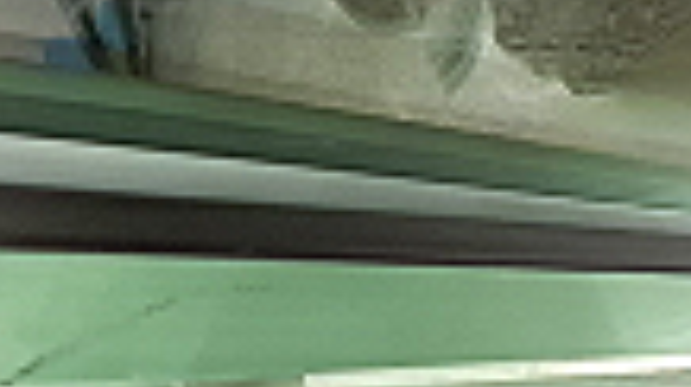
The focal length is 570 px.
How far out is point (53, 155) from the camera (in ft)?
0.44

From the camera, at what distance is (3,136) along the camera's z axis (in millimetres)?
130

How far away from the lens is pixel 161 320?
0.509ft

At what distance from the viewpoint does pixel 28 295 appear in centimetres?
13.5

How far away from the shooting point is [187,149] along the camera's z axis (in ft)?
0.48

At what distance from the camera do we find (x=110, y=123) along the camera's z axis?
14.0 centimetres

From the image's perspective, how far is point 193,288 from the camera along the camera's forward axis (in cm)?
14.8

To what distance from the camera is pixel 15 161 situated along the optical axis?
13.1 cm
